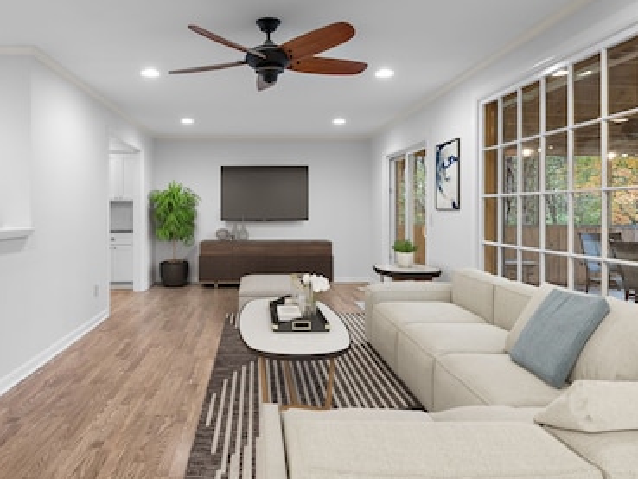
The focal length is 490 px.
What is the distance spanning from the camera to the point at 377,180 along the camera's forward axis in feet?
25.9

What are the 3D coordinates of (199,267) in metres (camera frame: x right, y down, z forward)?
(-1.89, 0.42, 7.50)

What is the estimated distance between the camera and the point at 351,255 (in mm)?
8468

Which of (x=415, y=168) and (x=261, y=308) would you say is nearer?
(x=261, y=308)

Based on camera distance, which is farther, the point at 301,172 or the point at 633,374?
the point at 301,172

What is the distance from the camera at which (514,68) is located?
12.7 ft

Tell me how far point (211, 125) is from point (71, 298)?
342 cm

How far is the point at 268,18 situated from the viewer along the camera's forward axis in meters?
3.02

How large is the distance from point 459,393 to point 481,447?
157 centimetres

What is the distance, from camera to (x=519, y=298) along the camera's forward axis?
325 cm

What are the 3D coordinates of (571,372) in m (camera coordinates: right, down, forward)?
(1.12, 0.60, 2.43)

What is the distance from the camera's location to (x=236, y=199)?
26.3 ft

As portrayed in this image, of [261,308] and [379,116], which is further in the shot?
[379,116]

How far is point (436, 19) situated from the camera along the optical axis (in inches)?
130

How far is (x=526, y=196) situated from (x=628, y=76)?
3.84 feet

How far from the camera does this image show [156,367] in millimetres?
3690

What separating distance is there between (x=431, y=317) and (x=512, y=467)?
108 inches

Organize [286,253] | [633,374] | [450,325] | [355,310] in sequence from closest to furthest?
[633,374] → [450,325] → [355,310] → [286,253]

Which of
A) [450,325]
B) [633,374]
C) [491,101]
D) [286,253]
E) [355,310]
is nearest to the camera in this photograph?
[633,374]

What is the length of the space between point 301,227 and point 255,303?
14.8 feet

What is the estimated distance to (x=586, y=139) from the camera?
10.6ft

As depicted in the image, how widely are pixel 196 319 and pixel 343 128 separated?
3740 millimetres

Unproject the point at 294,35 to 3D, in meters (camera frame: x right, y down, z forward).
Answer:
(-0.18, -1.43, 3.37)
